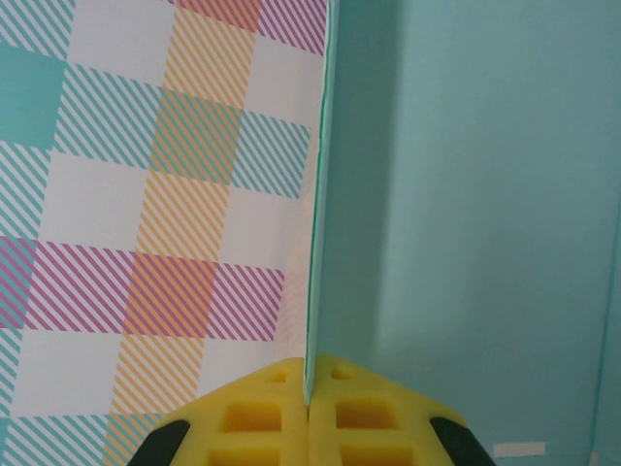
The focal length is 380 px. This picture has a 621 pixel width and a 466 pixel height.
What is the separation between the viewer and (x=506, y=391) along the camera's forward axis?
114 mm

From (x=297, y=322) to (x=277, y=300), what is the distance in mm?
74

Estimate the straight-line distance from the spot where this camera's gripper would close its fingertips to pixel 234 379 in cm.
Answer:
39.0

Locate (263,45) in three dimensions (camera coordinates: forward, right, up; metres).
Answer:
(0.433, -0.048, 0.216)

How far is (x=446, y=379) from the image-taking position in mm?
110

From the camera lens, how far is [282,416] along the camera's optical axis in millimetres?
70

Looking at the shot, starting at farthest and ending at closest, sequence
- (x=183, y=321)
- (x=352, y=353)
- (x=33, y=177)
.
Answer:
1. (x=183, y=321)
2. (x=33, y=177)
3. (x=352, y=353)

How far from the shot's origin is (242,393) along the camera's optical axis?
0.236ft

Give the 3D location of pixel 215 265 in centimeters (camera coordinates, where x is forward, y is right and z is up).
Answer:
(43.1, -10.1, -3.5)

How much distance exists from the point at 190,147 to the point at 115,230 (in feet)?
0.384

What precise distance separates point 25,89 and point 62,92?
3.0cm

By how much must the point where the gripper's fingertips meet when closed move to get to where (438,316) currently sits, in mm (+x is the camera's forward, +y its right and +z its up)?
(17, 38, 12)

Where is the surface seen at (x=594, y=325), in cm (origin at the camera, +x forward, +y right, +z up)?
(11.7, 9.0, -2.8)

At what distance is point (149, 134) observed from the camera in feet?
1.302

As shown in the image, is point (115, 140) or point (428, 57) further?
point (115, 140)

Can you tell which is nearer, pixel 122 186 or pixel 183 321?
pixel 122 186

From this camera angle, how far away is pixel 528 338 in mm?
115

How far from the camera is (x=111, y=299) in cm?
39.4

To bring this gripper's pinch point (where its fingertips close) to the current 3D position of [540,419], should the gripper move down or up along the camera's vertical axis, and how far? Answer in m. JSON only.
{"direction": "down", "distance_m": 0.021}

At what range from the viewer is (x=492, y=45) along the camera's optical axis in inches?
4.52

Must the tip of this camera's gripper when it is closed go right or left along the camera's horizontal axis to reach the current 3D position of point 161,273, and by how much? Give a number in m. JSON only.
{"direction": "left", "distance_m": 0.156}

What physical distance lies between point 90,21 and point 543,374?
17.96 inches

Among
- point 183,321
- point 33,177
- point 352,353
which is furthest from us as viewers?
point 183,321

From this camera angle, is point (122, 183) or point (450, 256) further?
point (122, 183)

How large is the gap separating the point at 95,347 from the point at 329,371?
391 millimetres

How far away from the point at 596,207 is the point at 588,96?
3.4 cm

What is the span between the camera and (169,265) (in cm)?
41.3
